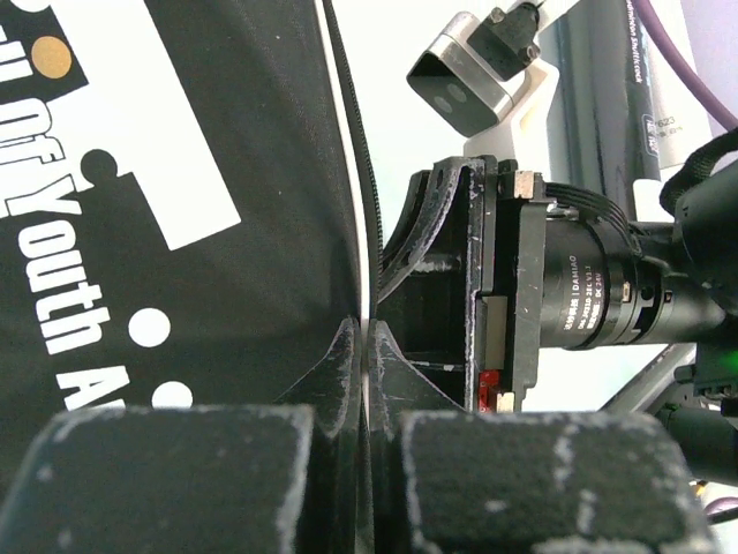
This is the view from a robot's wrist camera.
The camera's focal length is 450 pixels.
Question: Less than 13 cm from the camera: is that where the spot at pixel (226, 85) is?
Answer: Nope

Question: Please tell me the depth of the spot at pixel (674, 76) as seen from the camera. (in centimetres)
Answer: 44.2 cm from the camera.

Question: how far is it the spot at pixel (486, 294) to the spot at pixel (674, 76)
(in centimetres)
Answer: roughly 43.1 cm

